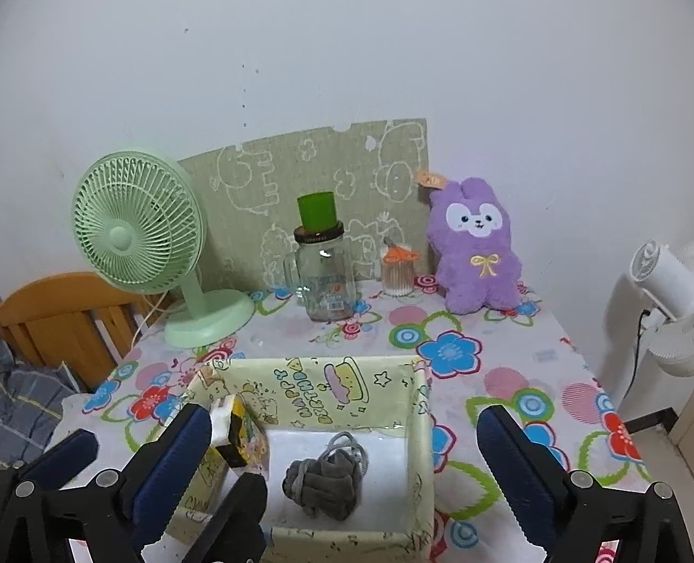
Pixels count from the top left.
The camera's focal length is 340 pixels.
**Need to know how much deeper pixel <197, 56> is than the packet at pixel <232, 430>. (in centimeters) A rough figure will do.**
22 centimetres

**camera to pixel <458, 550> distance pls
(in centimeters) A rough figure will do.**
18 centimetres

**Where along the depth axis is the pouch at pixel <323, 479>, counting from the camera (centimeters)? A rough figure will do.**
22 centimetres

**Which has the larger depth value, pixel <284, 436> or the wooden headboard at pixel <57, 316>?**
the wooden headboard at pixel <57, 316>

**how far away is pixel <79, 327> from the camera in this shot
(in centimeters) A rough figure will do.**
70 centimetres

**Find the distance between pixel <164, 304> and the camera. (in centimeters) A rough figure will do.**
65 centimetres

